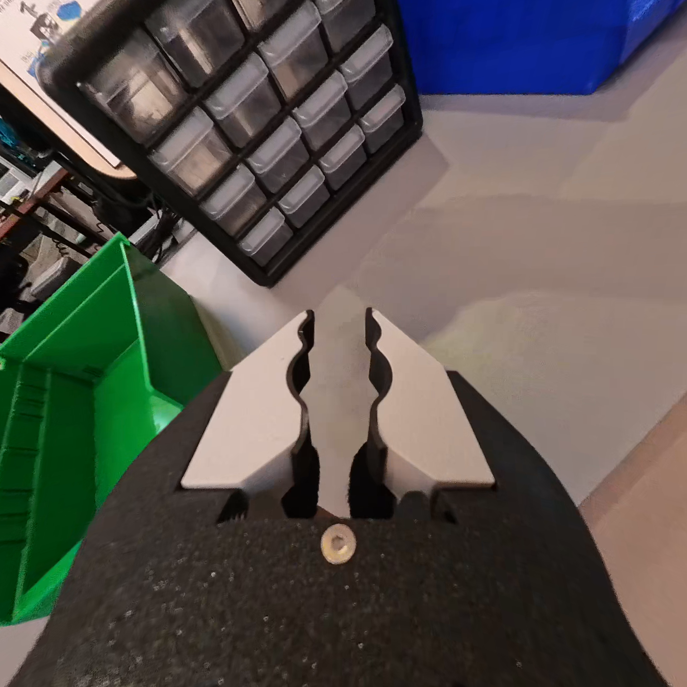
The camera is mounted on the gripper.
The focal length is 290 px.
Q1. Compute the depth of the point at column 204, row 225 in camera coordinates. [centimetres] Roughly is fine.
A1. 26 centimetres

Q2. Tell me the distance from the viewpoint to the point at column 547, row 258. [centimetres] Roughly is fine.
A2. 21 centimetres

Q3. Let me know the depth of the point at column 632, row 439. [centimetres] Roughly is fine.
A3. 15 centimetres

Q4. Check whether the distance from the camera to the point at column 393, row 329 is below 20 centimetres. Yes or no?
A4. yes

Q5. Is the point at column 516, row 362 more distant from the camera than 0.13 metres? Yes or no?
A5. yes

